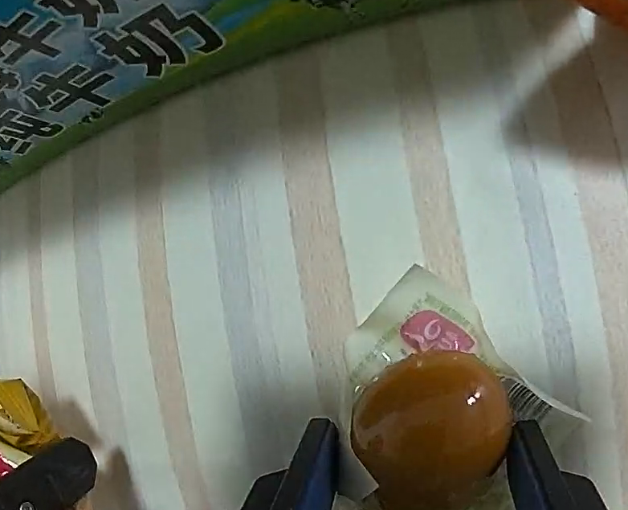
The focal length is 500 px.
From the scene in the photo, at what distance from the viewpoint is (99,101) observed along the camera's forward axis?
149mm

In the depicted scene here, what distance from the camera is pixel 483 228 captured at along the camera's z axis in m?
0.12

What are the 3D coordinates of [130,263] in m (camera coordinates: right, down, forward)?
(-0.061, 0.002, 0.156)

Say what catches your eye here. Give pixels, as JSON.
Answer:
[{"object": "clear-wrapped brown egg-shaped snack", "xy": [432, 434]}]

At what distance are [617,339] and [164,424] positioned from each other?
0.438 feet

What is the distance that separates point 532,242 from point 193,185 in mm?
100

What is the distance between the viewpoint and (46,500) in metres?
0.12

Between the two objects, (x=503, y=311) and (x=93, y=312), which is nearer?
(x=503, y=311)

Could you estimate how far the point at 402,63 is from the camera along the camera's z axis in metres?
0.13

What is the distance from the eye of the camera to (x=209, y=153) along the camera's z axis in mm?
149

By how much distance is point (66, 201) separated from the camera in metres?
0.17

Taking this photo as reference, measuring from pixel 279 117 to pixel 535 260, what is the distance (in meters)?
0.08

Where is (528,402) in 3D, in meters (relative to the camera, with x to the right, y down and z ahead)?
(0.049, 0.034, 0.103)

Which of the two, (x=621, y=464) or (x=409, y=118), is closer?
(x=621, y=464)

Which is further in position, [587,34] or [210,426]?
[210,426]

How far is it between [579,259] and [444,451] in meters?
0.06

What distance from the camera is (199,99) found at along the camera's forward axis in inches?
6.05

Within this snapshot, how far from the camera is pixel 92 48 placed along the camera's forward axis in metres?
0.12
